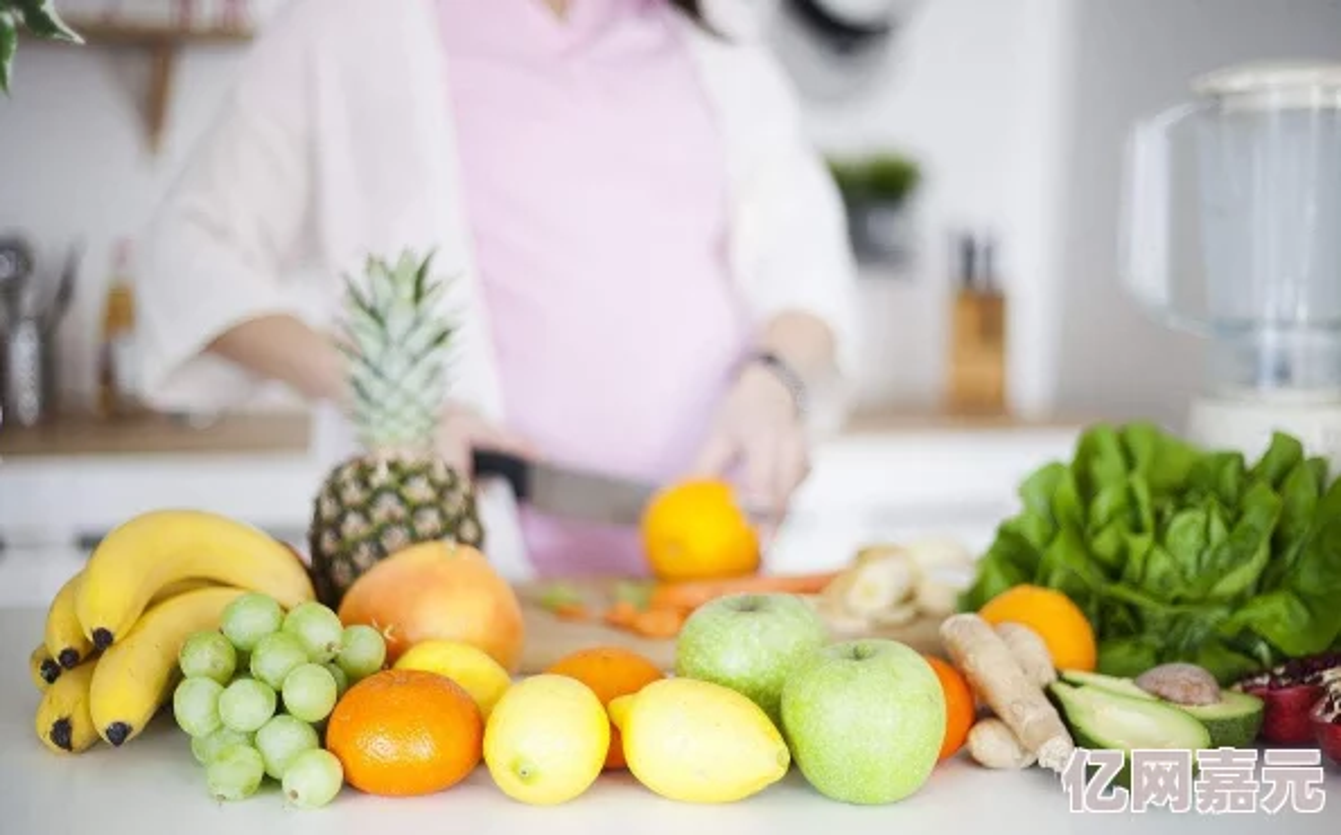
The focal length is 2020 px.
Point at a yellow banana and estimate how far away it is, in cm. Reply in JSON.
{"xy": [181, 560], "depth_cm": 112.2}
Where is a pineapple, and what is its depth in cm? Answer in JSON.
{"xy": [391, 434], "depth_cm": 129.1}
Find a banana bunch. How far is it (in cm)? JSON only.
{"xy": [145, 619], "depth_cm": 107.9}
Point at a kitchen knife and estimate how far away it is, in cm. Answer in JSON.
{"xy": [572, 488], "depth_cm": 167.9}
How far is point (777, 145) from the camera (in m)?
1.859
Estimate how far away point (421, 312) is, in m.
1.273
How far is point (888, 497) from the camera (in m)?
2.273
